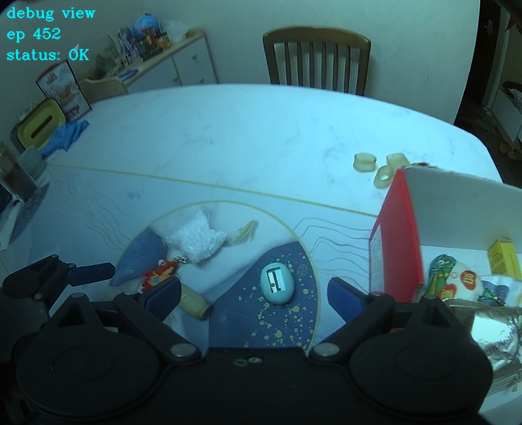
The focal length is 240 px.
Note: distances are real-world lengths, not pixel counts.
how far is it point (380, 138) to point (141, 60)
101.1 centimeters
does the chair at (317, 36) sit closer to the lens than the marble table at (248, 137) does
no
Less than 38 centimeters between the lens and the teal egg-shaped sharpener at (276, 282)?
yes
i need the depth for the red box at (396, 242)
15.7 centimeters
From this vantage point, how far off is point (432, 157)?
30.4 centimeters
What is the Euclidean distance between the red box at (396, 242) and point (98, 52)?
117.4 centimeters
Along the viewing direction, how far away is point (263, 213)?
28.9 centimeters
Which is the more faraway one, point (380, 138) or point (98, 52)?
point (98, 52)
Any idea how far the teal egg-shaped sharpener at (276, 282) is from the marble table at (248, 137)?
25.0 centimeters
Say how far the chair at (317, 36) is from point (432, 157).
81.0 centimeters
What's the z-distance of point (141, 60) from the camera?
79.7 centimeters
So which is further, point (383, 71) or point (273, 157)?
point (383, 71)
